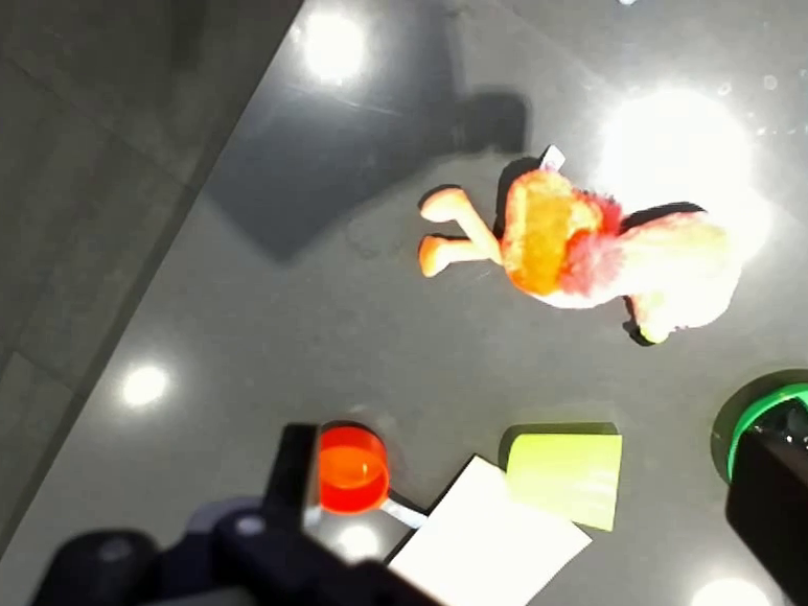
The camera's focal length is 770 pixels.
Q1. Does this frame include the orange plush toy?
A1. yep

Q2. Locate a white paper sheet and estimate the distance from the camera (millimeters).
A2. (493, 548), 698 mm

